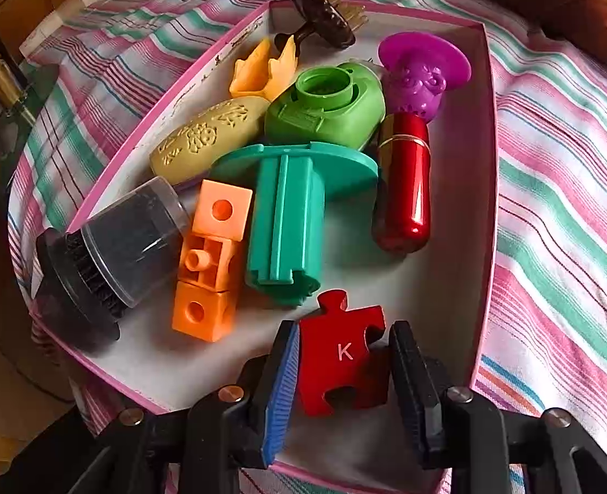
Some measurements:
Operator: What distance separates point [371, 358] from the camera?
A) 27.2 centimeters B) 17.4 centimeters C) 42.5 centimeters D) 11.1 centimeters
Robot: D) 11.1 centimeters
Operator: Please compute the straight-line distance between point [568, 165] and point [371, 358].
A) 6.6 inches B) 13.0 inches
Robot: A) 6.6 inches
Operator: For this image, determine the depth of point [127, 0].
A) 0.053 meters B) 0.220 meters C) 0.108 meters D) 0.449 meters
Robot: D) 0.449 meters
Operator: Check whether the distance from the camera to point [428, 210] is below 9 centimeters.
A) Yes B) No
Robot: B) No
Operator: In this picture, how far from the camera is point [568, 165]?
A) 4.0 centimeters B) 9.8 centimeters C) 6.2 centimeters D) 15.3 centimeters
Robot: D) 15.3 centimeters
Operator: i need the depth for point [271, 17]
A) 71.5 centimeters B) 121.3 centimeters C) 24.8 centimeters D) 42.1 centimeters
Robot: C) 24.8 centimeters
